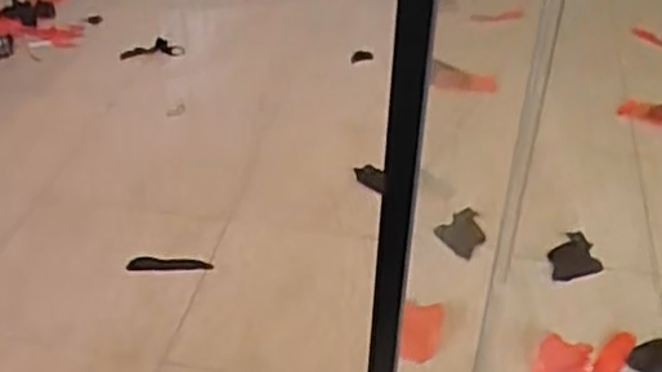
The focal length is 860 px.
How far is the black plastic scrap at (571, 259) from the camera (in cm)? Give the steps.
Opposite edges: (551, 277), (602, 263)
Real span ≈ 7.1 cm
Apparent span = sqrt((602 - 551)^2 + (277 - 263)^2) = 53 px
Distance = focal length * real span / apparent span = 860 * 7.1 / 53 = 115.2 cm
